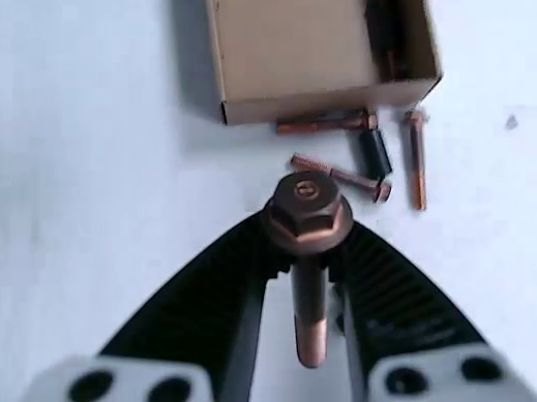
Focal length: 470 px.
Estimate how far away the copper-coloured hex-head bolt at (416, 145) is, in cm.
36.6
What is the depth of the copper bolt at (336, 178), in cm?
35.1
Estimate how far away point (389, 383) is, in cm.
7.3
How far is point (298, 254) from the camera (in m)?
0.116
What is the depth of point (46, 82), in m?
0.345
